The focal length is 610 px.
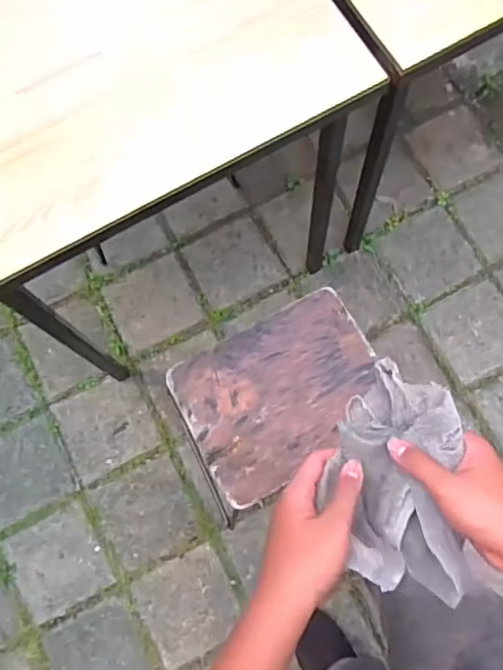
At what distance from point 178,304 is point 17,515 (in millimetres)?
601

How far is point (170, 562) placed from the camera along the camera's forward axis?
54.08 inches

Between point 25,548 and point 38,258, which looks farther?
point 25,548

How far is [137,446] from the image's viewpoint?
1430 mm

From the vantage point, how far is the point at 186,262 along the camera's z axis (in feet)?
5.038

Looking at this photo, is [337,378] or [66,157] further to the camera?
[337,378]

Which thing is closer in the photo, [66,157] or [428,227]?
[66,157]

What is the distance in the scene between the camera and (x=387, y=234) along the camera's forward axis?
1.491 meters

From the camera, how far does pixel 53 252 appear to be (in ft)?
2.390

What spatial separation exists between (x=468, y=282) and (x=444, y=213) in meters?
0.189

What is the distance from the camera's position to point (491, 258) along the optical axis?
1.472 meters

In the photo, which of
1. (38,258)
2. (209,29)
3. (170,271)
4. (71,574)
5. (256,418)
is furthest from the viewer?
(170,271)

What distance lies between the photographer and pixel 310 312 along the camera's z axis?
961 mm

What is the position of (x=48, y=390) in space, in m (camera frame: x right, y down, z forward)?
(-0.475, 0.130, 1.454)

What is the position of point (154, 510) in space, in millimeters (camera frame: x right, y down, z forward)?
(-217, 394, 1397)

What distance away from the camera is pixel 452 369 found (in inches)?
56.11

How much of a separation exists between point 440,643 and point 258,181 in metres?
1.142

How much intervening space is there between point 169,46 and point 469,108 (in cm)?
103.0

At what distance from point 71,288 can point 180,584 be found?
730 mm

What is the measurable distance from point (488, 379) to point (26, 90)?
112.8cm

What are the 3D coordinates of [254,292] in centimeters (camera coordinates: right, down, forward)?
(0.7, -10.7, 151.8)

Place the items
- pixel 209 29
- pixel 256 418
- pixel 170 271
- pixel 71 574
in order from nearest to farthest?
pixel 209 29, pixel 256 418, pixel 71 574, pixel 170 271

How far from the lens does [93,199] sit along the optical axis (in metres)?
0.742
